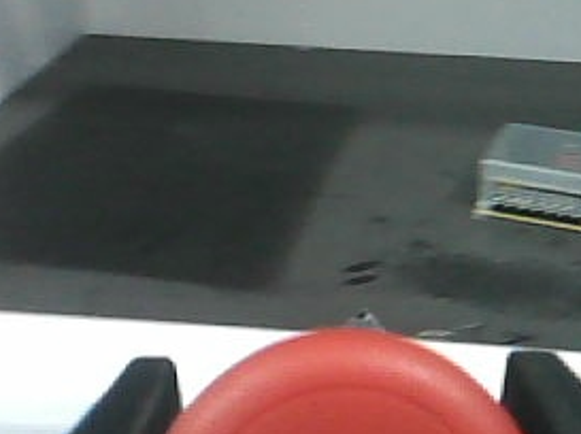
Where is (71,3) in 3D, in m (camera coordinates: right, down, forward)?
(-0.245, -0.240, 1.187)

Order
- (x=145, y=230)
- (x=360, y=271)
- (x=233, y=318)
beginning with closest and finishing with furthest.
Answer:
(x=233, y=318) < (x=360, y=271) < (x=145, y=230)

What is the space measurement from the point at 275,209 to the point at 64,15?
52.0 cm

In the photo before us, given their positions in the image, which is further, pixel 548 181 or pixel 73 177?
pixel 73 177

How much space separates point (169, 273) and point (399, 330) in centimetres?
15.3

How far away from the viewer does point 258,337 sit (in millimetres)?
550

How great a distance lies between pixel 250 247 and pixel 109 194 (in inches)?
5.36

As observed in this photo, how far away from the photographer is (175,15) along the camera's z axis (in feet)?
4.04

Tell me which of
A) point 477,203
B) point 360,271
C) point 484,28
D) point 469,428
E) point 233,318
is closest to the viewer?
point 469,428

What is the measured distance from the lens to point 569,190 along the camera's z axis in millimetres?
735

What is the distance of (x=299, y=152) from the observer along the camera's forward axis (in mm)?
881

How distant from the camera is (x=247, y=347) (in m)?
0.54

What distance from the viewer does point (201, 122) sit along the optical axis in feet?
3.11

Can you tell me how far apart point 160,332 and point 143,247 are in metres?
0.15

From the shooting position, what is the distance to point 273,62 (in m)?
1.15

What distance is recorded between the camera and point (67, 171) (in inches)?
32.27

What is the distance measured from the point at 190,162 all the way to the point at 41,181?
0.12 meters

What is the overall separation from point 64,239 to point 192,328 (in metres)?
0.18

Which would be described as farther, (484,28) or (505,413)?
(484,28)

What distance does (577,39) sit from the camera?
3.954 ft

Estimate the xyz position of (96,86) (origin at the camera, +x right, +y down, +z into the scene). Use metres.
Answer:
(-0.189, -0.128, 1.037)

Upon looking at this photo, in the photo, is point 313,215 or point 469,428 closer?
point 469,428

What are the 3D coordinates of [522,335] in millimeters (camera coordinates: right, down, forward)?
(133, 68, 601)
